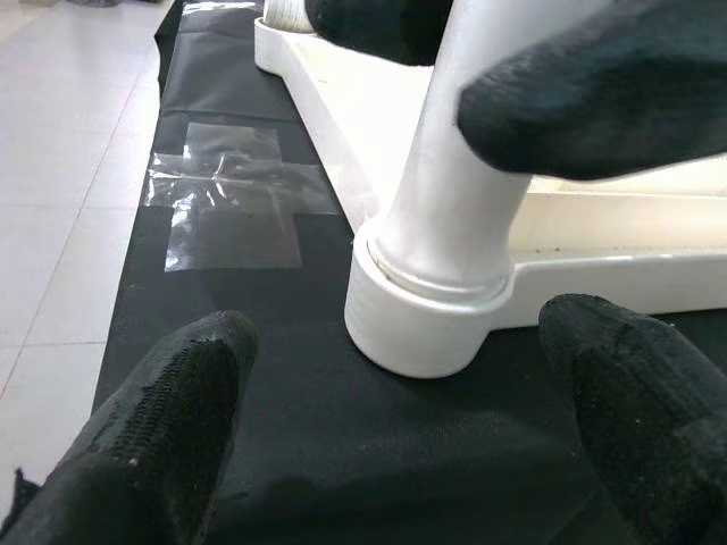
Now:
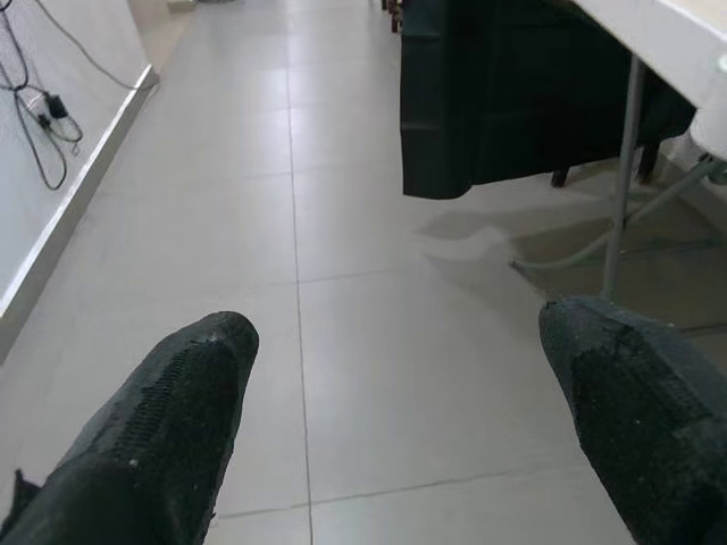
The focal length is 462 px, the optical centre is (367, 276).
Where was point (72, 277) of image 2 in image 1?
out of view
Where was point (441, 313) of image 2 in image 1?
hidden
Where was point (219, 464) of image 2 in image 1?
on the gripper
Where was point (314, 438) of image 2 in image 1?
out of view
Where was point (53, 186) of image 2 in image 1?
out of view
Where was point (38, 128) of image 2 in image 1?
out of view
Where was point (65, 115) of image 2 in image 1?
out of view
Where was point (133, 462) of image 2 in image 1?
on the gripper
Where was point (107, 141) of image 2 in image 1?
out of view
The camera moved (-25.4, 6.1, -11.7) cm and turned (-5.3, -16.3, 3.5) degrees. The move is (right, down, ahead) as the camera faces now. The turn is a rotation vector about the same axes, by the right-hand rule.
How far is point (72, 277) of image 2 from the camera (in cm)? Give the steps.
Match in image 1: out of view, so can't triangulate
Depth ≈ 111.3 cm
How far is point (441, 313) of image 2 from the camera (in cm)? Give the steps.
Match in image 1: hidden, so can't triangulate
Depth ≈ 99.0 cm
